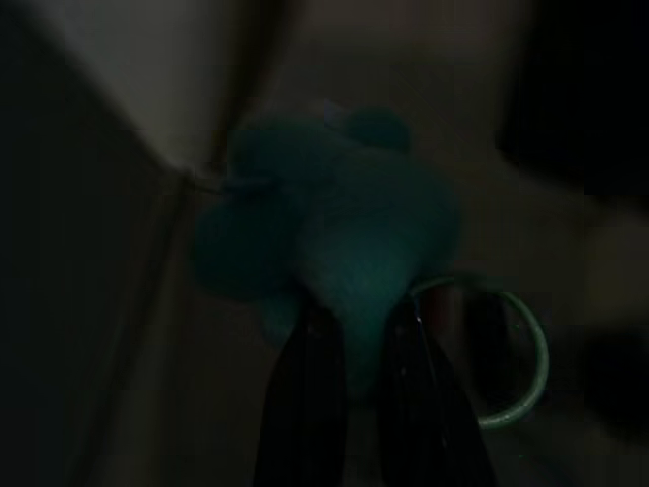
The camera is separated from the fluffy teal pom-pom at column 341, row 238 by 9.1cm.
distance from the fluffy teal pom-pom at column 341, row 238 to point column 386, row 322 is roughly 2.1cm
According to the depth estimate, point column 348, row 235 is 9.0cm from the camera.
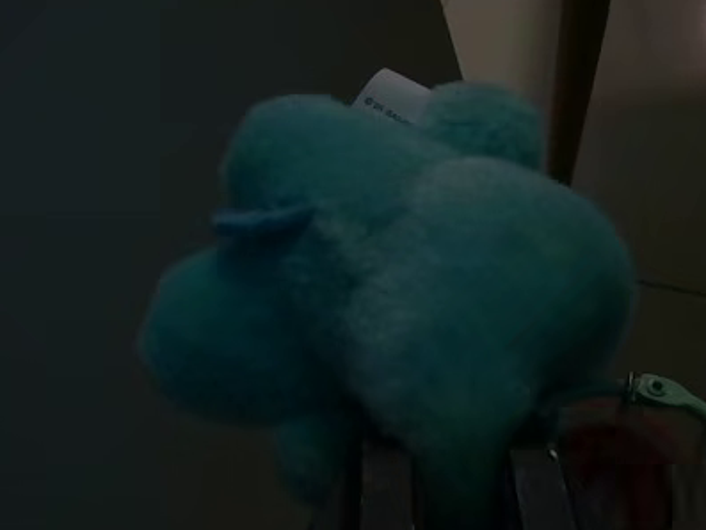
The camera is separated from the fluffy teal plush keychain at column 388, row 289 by 9.2cm.
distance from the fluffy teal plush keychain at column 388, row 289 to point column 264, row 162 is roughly 3.8cm
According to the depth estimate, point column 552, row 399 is 9.6cm from the camera.
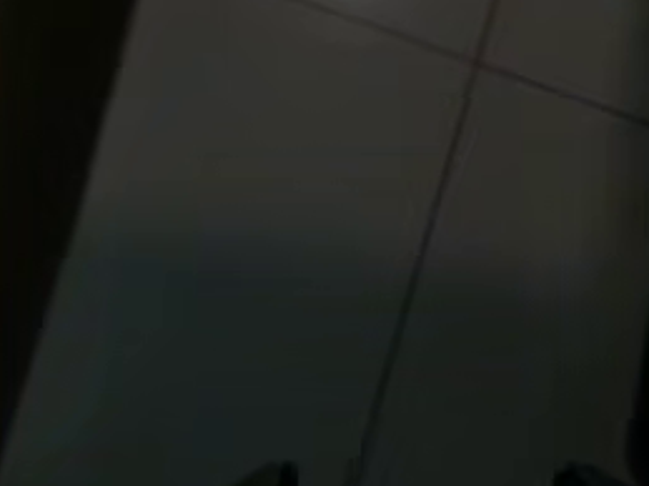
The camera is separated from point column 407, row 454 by 76.8cm.
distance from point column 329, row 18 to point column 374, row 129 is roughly 12.0cm
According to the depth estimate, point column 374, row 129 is 90.7cm from the camera.
